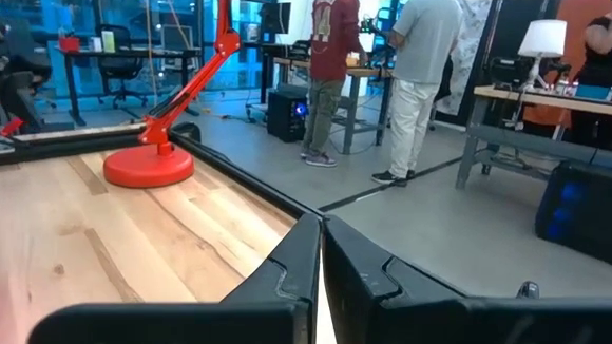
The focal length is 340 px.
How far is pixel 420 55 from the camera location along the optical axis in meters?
2.10

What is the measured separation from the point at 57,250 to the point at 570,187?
7.611ft

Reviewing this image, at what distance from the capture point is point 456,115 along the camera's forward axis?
12.445 ft

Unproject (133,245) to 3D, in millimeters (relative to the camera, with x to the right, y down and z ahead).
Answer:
(-204, 87, 396)

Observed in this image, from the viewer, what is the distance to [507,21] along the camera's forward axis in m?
2.98

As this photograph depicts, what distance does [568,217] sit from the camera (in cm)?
193.9

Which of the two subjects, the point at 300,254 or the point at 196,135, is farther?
the point at 196,135

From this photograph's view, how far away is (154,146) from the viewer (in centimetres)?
64.9

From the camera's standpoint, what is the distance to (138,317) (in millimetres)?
33

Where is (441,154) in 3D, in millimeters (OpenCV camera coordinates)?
(1305, -167, 3357)

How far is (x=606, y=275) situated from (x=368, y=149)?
193.4 centimetres

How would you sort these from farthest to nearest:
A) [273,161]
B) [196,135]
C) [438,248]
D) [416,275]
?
[273,161], [438,248], [196,135], [416,275]

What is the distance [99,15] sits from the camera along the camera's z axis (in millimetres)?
3379

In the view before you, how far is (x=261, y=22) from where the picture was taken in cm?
377.5

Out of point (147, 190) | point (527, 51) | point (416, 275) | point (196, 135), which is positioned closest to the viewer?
point (416, 275)

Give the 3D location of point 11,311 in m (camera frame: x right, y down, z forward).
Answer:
(-0.259, 0.123, 0.288)

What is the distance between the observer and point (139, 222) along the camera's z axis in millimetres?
444

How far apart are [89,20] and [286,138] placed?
2.37m

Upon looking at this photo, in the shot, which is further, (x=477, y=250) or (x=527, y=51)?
(x=527, y=51)

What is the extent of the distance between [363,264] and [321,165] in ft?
8.89

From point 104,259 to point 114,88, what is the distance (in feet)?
12.73

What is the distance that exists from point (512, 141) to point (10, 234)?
2.49 m

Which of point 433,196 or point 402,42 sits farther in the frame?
point 433,196
